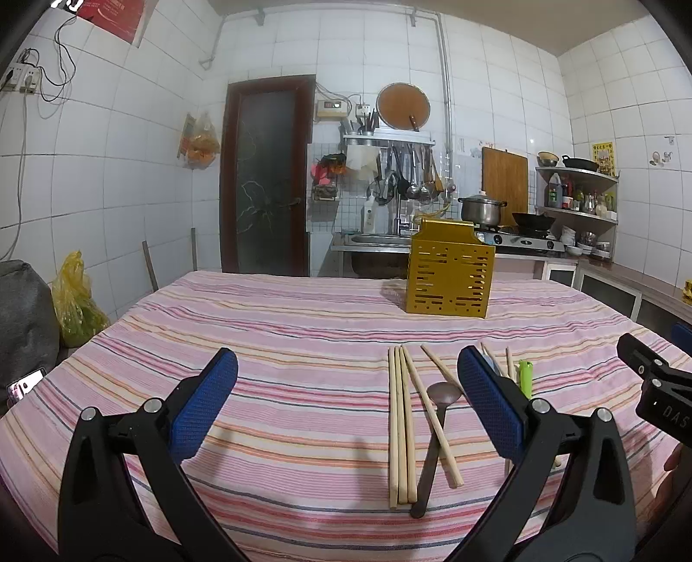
**Question:** So how far away from us is pixel [240, 292] in this picture?
(1) 186.2 cm
(2) 51.2 cm
(3) 97.7 cm
**Answer:** (2)

**Question:** In the actual world, pixel [419, 199] is how far from pixel [424, 491]?
(1) 81.8 cm
(2) 166.7 cm
(3) 116.8 cm
**Answer:** (2)

**Question:** Quick check: how far is pixel [325, 335] from pixel [212, 399]?
(1) 8.7 cm
(2) 15.9 cm
(3) 29.1 cm
(4) 4.8 cm
**Answer:** (3)

**Question:** Check which of pixel [212, 399] and pixel [325, 335] is farther from the camera.
(1) pixel [212, 399]
(2) pixel [325, 335]
**Answer:** (2)

**Question:** Does the gap between the lens and pixel [270, 362] exceed 20 cm?
(1) No
(2) Yes
**Answer:** (2)

**Question:** Say the depth of pixel [424, 491].
(1) 13.3 cm
(2) 21.9 cm
(3) 36.2 cm
(4) 8.0 cm
**Answer:** (1)

**Question:** Work out how far pixel [397, 469] is from the camera's viewpoint.
(1) 10.5 cm
(2) 15.4 cm
**Answer:** (2)

